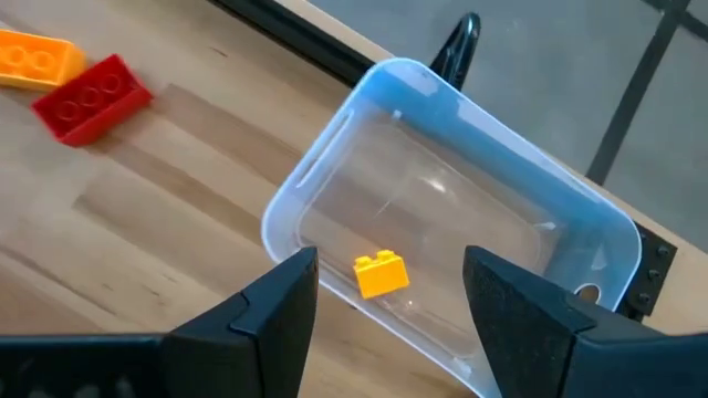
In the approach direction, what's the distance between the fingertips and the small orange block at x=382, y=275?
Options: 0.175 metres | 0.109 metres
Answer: 0.109 metres
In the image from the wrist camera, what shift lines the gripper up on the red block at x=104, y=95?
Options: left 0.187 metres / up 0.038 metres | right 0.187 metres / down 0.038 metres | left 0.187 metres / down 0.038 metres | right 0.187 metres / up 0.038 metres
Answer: left 0.187 metres / up 0.038 metres
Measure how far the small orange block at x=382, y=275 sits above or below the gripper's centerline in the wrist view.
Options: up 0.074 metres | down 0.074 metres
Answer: down 0.074 metres
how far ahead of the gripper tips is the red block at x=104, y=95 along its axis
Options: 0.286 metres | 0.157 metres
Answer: 0.157 metres
